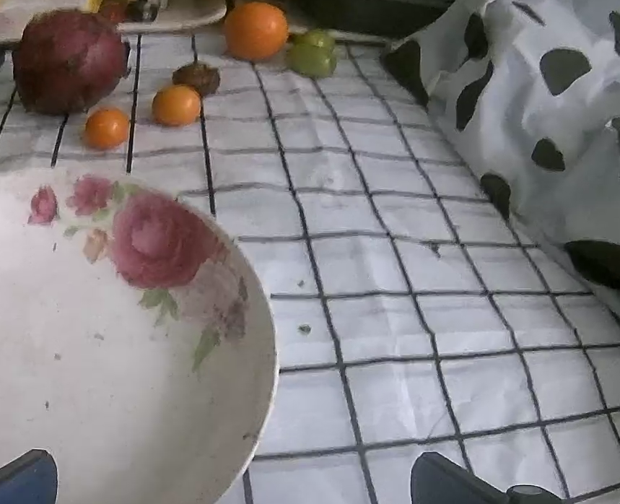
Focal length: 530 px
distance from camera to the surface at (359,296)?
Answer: 26.2 cm from the camera.
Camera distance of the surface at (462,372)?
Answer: 24.1 cm.
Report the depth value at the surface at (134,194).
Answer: I'd say 24.7 cm.
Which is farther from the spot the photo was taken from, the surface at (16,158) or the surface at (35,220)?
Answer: The surface at (16,158) lies farther out.
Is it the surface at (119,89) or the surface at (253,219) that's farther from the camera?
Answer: The surface at (119,89), I'd say.
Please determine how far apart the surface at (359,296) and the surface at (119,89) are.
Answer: They're about 24.2 cm apart.
